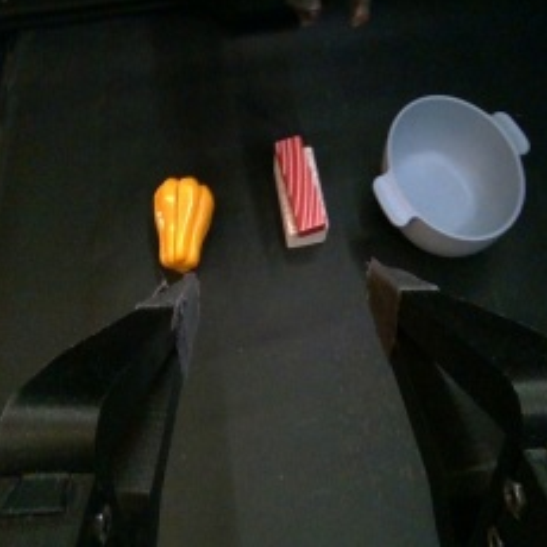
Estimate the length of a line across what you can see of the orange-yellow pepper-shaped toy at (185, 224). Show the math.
Physical size ~ 4.4 cm
Opposite edges: (155, 224), (210, 224)
Size in the image = 210 - 155 = 55 px
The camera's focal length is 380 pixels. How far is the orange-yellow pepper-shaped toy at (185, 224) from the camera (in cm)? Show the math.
Depth = focal length * physical size / size in the image = 380 * 4.4 / 55 = 30.4 cm
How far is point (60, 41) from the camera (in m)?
0.43
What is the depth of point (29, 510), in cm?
6.6
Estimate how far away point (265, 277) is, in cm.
32.8
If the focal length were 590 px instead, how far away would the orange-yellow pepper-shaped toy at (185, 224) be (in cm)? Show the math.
Depth = focal length * physical size / size in the image = 590 * 4.4 / 55 = 47.2 cm
